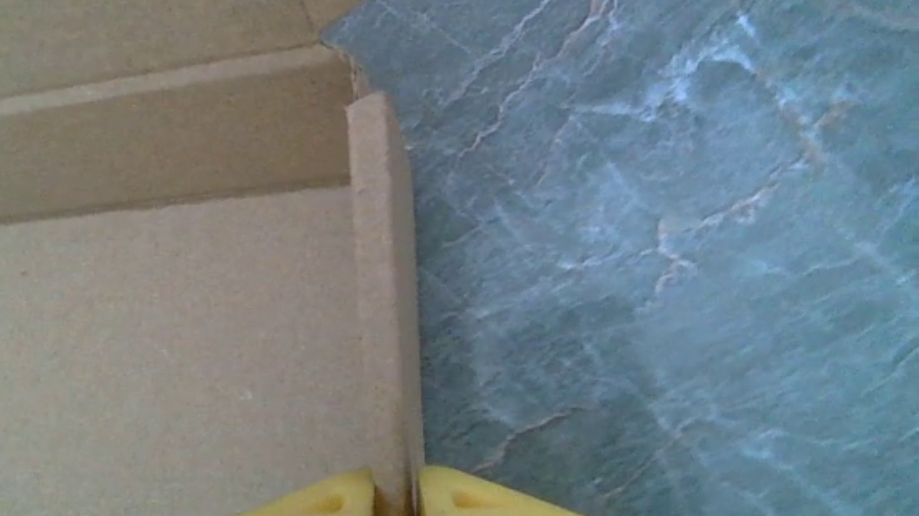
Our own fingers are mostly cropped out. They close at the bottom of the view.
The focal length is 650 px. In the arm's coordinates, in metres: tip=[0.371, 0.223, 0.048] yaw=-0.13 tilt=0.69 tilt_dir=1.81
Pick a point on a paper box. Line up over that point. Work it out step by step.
Paper box: pixel (104, 357)
Going straight down, the gripper lands at: (395, 495)
Gap right in the image ≈ -0.071 m
Gap up in the image ≈ 0.021 m
Image right, in the arm's axes = (cos(yaw), sin(yaw)) = (cos(-0.13), sin(-0.13)) = (0.992, -0.130)
Image up, in the arm's axes = (-sin(yaw), cos(yaw)) = (0.130, 0.992)
Move = gap right * image right + gap up * image up = -0.071 * (0.992, -0.130) + 0.021 * (0.130, 0.992) = (-0.068, 0.030) m
New position = tip + move = (0.371, 0.223) + (-0.068, 0.030) = (0.303, 0.253) m
Length of the move = sqrt((-0.068)^2 + 0.030^2) = 0.074 m
Lined up already (within 0.02 m)? 0.074 >= 0.02, so no
